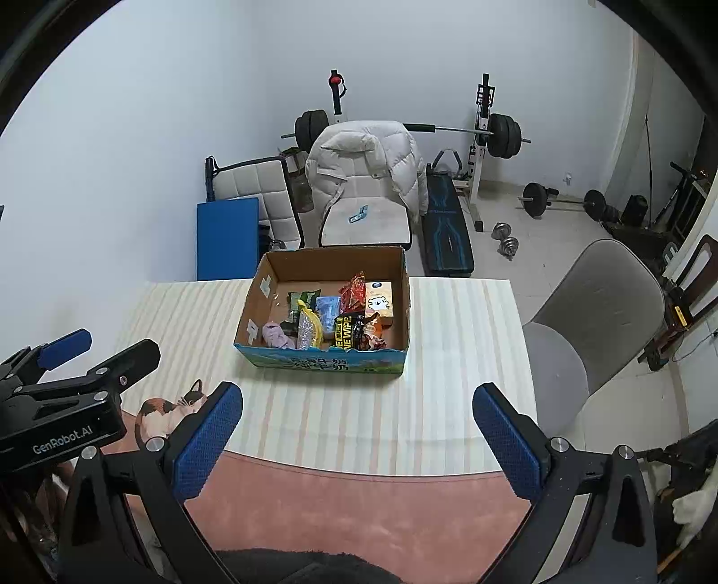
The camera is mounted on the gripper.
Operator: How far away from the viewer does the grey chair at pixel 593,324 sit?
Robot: 713 mm
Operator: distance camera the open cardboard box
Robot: 568 mm
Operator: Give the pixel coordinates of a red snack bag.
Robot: 352,290
